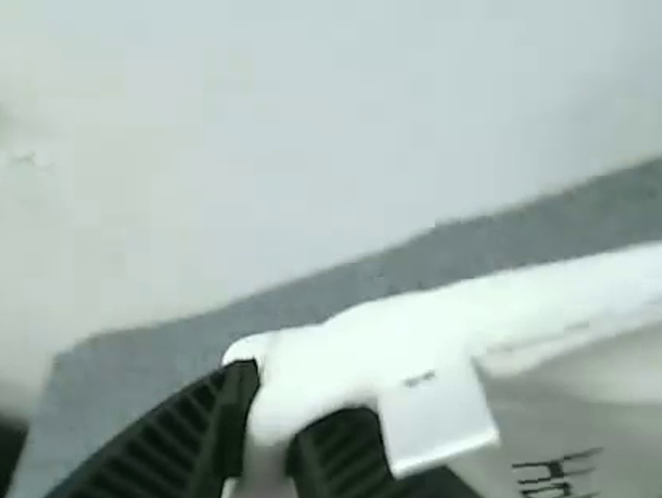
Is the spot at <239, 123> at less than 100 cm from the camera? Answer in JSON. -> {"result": true}
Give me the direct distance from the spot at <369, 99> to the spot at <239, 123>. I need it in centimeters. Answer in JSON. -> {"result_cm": 9.1}
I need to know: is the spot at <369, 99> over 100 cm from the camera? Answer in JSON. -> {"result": false}
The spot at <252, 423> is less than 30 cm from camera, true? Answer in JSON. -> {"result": true}
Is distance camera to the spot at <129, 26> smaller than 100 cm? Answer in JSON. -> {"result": true}
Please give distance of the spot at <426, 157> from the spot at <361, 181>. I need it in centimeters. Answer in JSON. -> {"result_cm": 5.0}
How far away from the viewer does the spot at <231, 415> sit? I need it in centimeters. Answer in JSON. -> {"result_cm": 11.7}
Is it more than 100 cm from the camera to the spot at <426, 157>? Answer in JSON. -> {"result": false}
